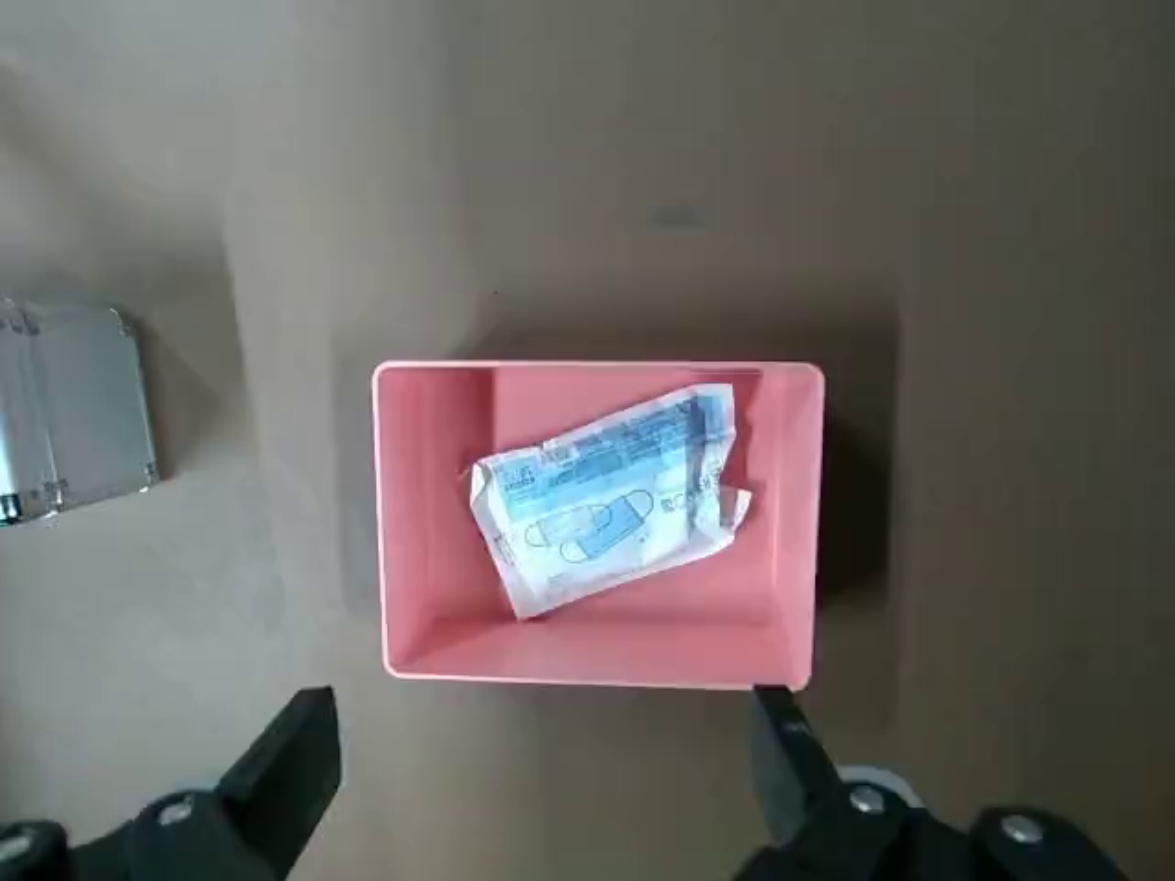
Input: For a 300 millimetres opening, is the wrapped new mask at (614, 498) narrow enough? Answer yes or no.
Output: Yes.
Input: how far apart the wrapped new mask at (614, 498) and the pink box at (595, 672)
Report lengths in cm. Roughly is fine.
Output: Around 14 centimetres.
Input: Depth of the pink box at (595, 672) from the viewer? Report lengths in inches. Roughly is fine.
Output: 21 inches.
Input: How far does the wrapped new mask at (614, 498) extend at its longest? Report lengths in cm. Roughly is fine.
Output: Around 21 centimetres, longest side.
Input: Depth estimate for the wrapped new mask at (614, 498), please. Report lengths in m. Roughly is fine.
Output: Close to 0.59 metres.
